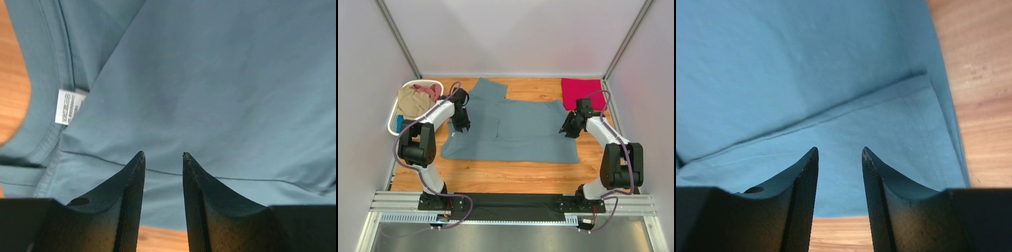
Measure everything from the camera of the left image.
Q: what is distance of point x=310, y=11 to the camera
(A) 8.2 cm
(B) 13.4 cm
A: B
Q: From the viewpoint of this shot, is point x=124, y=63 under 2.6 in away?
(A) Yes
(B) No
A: B
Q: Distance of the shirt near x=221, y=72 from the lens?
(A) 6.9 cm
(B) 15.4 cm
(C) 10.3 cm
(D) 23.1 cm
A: B
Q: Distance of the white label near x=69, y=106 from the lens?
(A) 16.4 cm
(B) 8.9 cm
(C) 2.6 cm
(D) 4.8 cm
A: A
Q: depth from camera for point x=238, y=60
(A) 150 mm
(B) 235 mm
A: A
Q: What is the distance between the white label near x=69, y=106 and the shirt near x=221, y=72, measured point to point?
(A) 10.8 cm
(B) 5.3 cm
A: A
